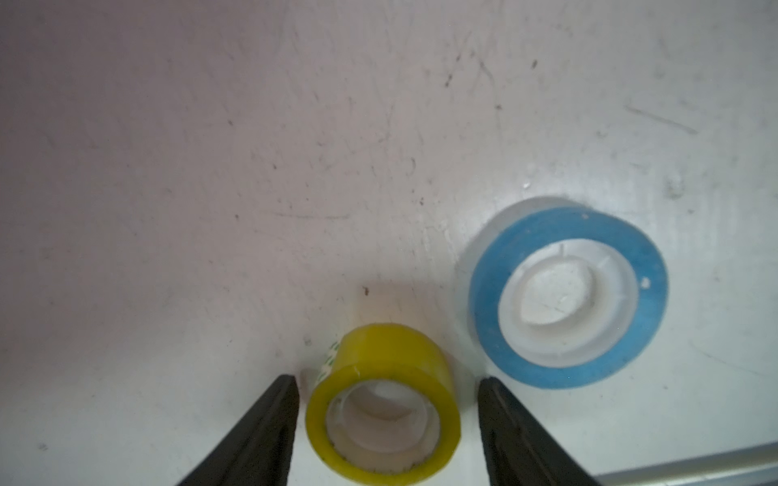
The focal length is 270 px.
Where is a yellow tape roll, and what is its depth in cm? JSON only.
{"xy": [382, 416], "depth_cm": 10.1}
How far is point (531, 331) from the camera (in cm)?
8.9
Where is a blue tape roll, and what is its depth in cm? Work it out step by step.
Location: (555, 225)
Endpoints: (541, 210), (597, 379)
Size in pixels = √((597 - 541)² + (379 - 210)²) = 178 px
Physical size ≈ 5.4 cm
Distance = focal length × physical size / size in pixels = 270 × 5.4 / 178 = 8.2 cm
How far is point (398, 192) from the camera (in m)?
0.08
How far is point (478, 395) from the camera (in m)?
0.10
